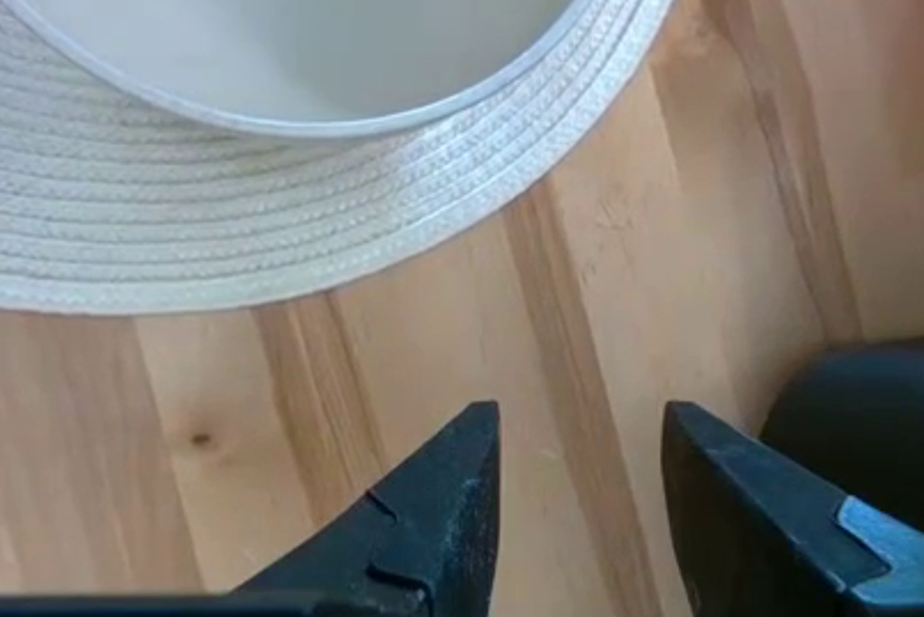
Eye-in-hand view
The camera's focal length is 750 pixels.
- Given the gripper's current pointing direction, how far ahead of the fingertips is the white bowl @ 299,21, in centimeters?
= 14.5
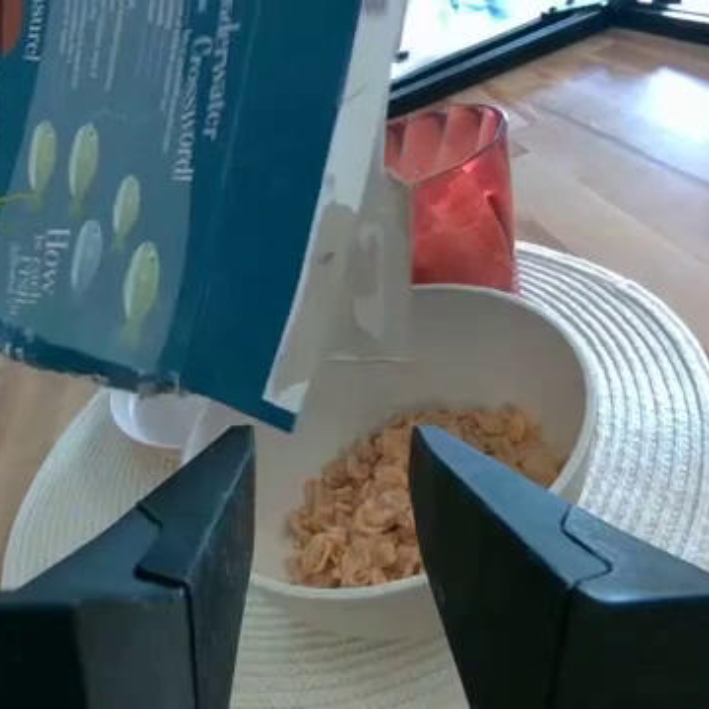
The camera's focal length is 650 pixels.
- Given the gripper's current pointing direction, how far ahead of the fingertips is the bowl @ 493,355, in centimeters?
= 14.5
